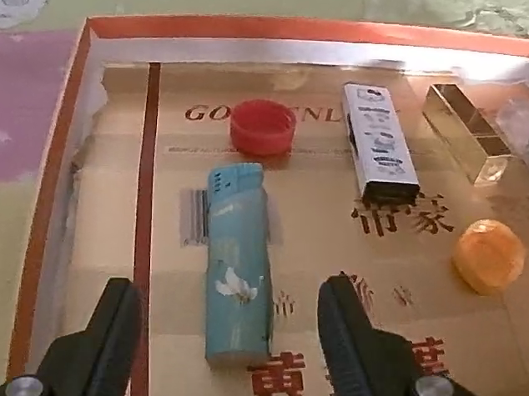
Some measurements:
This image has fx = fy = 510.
Prompt: If the red cap located at [262, 127] is handed over to where the orange cap located at [490, 256] sits, which way does it travel in the image, left or right?
Response: Right.

Prompt: When handing tools across in bottom-to-top image order, which of the orange cap located at [490, 256] or the red cap located at [262, 127] passes over last?
Response: The red cap.

Prompt: On a mirror-reversed display of this view, which side of the blue lighter would the orange cap located at [490, 256] show up on, left or right?
Response: Left.

Prompt: Which half of the photo could be discarded by mistake without losing the white patterned box located at [379, 143], right or left?
Response: Left.

